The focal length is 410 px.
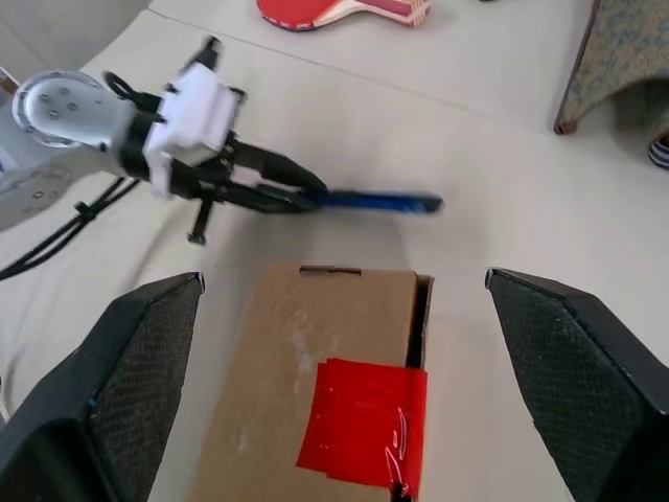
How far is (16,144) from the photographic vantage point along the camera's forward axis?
0.24 metres

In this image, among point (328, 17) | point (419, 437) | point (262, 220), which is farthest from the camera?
point (328, 17)

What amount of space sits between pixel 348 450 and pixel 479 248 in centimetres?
14.9

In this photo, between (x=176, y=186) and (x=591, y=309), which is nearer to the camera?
(x=591, y=309)

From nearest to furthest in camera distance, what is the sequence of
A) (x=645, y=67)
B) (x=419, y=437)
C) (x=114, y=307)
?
(x=114, y=307) → (x=419, y=437) → (x=645, y=67)

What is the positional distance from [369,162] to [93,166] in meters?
0.19

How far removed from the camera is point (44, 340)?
318 millimetres

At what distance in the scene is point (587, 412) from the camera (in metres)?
0.07

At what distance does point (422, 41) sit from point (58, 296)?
386 millimetres

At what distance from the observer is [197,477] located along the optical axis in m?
0.17

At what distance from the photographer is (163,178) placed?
0.23 meters

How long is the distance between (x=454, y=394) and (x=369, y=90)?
260mm

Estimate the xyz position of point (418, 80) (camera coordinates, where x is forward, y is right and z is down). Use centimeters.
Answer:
(34.9, 7.5, -14.5)

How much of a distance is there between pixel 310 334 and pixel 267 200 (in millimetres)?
119

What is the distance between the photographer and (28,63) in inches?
31.63

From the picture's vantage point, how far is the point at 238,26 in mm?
479

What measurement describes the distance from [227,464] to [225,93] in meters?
0.18

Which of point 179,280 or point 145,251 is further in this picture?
point 145,251

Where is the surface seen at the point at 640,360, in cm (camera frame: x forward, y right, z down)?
(6.1, 4.6, 1.6)

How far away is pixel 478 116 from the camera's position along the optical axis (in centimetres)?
31.0

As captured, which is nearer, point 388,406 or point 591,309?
point 591,309

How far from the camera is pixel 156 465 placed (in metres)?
0.07

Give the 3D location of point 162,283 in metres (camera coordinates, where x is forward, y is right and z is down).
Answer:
(0.085, -0.035, 0.007)
